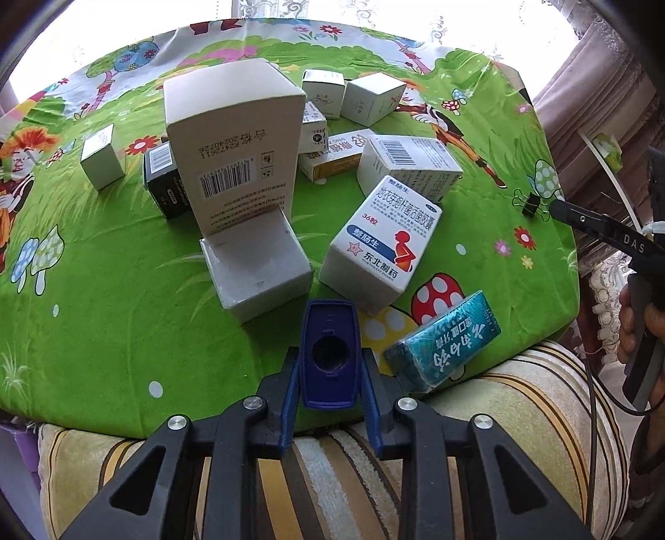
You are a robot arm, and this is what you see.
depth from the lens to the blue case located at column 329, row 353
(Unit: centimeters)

11.5 cm

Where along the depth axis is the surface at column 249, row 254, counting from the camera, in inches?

4.5 in

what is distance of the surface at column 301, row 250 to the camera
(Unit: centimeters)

11.8 cm

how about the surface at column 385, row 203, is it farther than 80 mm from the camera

yes

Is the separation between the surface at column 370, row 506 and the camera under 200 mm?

yes

